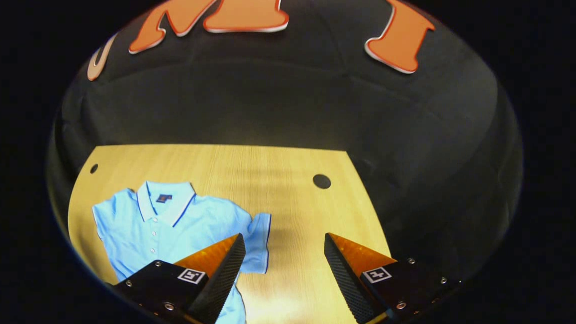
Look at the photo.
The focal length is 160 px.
Looking at this photo, is point x=178, y=92 farther from the camera than point x=354, y=128?
(A) No
(B) Yes
A
What distance separates the counter located at x=241, y=168 from the camera?
(A) 409 millimeters
(B) 82 millimeters
(C) 140 millimeters
(D) 239 millimeters
A
Please report how much more distance separates the camera from point x=347, y=162 than from point x=251, y=224.
(A) 209 millimeters
(B) 100 millimeters
A
How much is the distance from point x=234, y=92 to the counter located at x=241, y=168?
(A) 222 millimeters
(B) 114 millimeters
(C) 432 millimeters
A
Depth of point x=313, y=94 from the viewer?
(A) 703 millimeters
(B) 178 millimeters
(C) 353 millimeters
C
the depth at point x=358, y=90?
(A) 84 millimeters
(B) 170 millimeters
(C) 689 millimeters
(D) 342 millimeters
D
